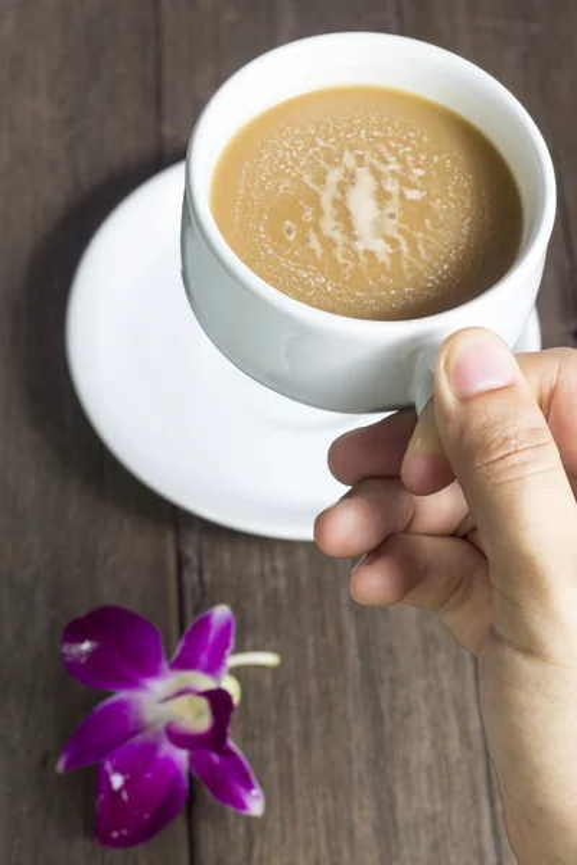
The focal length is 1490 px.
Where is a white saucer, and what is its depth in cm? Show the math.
Position in the image: (192, 384)
Opposite edges: (88, 250), (305, 539)
Apparent size = √((305 - 88)² + (539 - 250)²) = 361 px
Real size ≈ 10.8 cm
Distance from the camera = focal length × real size / apparent size = 1490 × 10.8 / 361 = 44.6 cm
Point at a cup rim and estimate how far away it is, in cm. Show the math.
Position in the image: (335, 319)
Opposite edges: (191, 209), (554, 195)
Apparent size = √((554 - 191)² + (209 - 195)²) = 363 px
Real size ≈ 8.8 cm
Distance from the camera = focal length × real size / apparent size = 1490 × 8.8 / 363 = 36.1 cm
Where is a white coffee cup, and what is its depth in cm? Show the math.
Position in the image: (318, 333)
Opposite edges: (283, 394), (436, 48)
Apparent size = √((436 - 283)² + (394 - 48)²) = 378 px
Real size ≈ 9.5 cm
Distance from the camera = focal length × real size / apparent size = 1490 × 9.5 / 378 = 37.4 cm
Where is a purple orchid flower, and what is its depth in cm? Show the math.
Position in the image: (156, 721)
Opposite edges: (150, 623), (165, 825)
Apparent size = √((165 - 150)² + (825 - 623)²) = 203 px
Real size ≈ 5.7 cm
Distance from the camera = focal length × real size / apparent size = 1490 × 5.7 / 203 = 41.8 cm
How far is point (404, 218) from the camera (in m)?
0.387
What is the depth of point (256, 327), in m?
0.362
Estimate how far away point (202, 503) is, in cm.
42.3
